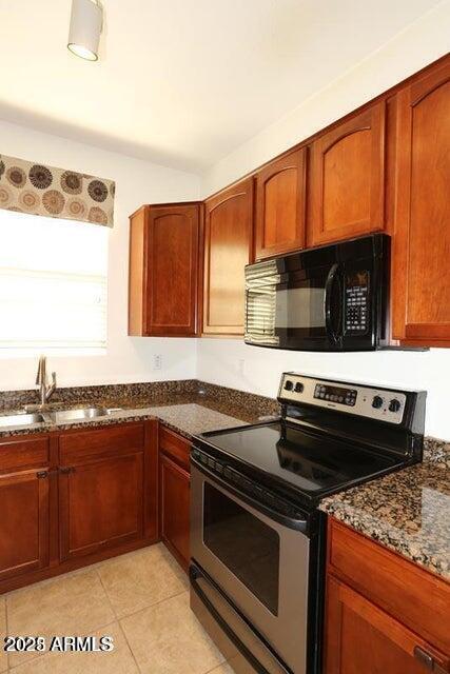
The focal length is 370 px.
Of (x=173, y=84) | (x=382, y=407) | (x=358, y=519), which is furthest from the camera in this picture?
(x=173, y=84)

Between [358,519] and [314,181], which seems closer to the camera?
[358,519]

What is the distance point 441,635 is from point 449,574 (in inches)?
6.6

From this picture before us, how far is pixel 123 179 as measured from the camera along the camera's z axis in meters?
2.67

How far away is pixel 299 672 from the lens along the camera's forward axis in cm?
114

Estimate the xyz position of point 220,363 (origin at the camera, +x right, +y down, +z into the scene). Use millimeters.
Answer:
(-32, 202, 2758)

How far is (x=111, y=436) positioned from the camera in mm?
2061

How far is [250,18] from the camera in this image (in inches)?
57.9

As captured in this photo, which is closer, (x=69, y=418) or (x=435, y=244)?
(x=435, y=244)

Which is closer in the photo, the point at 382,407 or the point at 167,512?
the point at 382,407

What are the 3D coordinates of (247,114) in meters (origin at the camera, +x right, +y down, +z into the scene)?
(0.13, -1.30, 2.14)

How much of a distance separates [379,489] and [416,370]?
590 millimetres

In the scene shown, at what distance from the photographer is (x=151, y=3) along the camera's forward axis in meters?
1.41

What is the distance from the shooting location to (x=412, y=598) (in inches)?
35.4

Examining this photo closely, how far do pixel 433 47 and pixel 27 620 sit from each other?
120 inches

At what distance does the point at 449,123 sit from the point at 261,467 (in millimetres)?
1280

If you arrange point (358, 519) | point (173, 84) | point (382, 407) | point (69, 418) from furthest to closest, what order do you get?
1. point (69, 418)
2. point (173, 84)
3. point (382, 407)
4. point (358, 519)

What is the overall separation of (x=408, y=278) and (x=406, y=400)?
50 cm

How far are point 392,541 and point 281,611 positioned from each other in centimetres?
51

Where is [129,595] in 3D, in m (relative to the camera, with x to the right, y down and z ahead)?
(-0.49, 1.33, 1.88)

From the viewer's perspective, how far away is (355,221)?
54.7 inches

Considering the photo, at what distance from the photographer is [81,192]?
8.13 ft

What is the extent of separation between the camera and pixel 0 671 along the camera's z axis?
1476 mm
